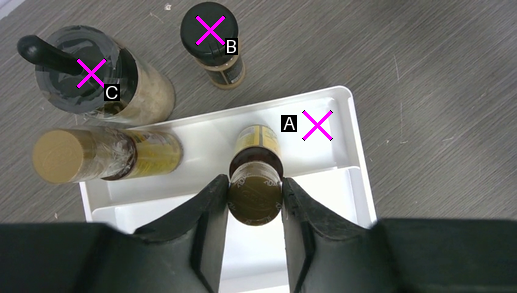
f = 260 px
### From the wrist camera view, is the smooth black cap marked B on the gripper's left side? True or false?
true

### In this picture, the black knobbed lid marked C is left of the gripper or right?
Left, as far as I can tell.

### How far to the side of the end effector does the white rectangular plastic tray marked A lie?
Estimate: 6.6 centimeters right.

